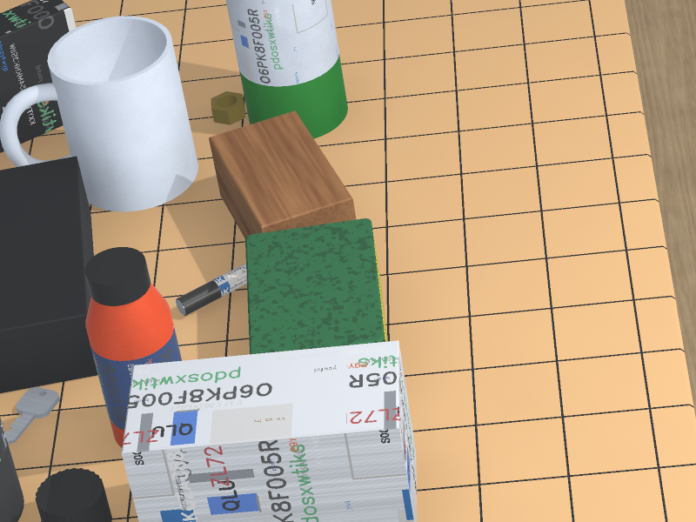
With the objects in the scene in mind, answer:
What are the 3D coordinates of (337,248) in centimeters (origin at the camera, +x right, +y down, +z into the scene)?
(-0.6, -0.7, 123.4)

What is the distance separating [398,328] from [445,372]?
46mm

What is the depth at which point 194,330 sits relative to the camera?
1.261 metres

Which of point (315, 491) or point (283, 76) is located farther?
point (283, 76)

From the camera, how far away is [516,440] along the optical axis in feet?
3.797

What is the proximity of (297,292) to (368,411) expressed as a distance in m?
0.147

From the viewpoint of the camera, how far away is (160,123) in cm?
133.0

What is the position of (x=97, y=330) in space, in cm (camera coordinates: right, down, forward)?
(-12.2, 3.4, 114.5)

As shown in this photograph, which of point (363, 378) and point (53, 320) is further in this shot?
point (53, 320)

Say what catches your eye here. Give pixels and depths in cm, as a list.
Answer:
- sponge [314, 288]: 120.9 cm
- mug [117, 117]: 131.6 cm

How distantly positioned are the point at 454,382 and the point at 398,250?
119 millimetres

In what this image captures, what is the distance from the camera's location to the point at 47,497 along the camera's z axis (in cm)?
113.6

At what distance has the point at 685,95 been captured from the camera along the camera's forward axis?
2620 mm

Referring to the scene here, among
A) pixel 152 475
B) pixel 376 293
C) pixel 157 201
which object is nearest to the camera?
pixel 152 475

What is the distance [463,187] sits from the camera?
1.331 m

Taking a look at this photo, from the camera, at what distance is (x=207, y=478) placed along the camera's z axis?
108.6 centimetres

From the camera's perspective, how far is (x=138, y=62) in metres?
1.373

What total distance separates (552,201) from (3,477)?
1.167 ft
